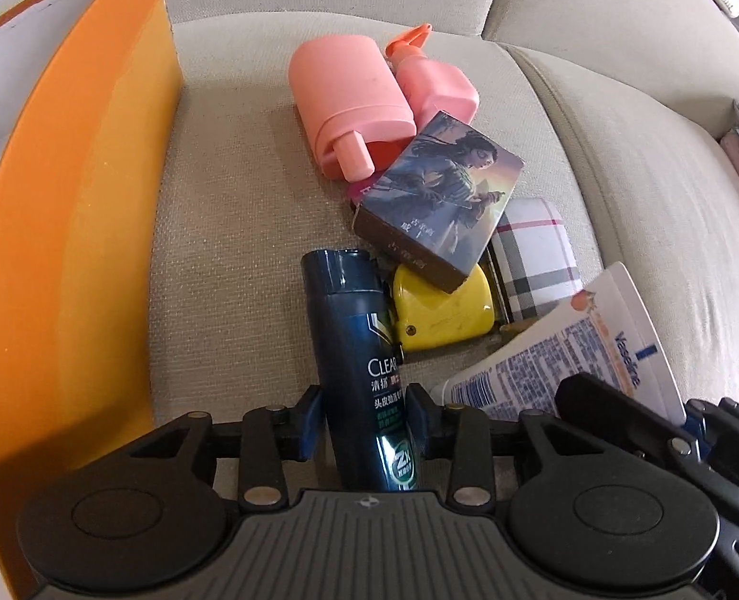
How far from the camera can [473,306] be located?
15.2cm

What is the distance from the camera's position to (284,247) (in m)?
0.161

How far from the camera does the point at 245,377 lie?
14.3 cm

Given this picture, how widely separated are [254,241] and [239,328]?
0.042 metres

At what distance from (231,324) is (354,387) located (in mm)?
65

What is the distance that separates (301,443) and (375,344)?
0.156 feet

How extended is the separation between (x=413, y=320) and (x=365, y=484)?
0.226 feet

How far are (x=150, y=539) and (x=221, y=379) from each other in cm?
10.3

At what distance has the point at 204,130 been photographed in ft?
0.556

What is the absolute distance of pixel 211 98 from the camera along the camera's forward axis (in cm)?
17.5

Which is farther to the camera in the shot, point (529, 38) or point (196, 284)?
point (529, 38)

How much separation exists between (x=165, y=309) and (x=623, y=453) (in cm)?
17.9

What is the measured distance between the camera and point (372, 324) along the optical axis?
5.10 inches

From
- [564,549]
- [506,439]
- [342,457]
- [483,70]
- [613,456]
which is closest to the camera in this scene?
[564,549]

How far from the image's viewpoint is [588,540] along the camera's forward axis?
0.135 feet

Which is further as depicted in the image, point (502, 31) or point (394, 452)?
point (502, 31)

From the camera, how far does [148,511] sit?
4.7 cm

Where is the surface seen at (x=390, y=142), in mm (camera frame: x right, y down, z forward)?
(11, -78, 164)

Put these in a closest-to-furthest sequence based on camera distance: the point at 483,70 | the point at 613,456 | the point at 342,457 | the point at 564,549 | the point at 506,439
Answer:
the point at 564,549
the point at 613,456
the point at 506,439
the point at 342,457
the point at 483,70

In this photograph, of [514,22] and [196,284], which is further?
[514,22]

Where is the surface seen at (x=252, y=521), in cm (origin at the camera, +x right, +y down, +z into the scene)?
(-2.1, 4.0, 5.2)

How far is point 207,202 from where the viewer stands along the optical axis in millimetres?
160

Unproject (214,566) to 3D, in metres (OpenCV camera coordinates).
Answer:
(-0.025, 0.042, 0.040)
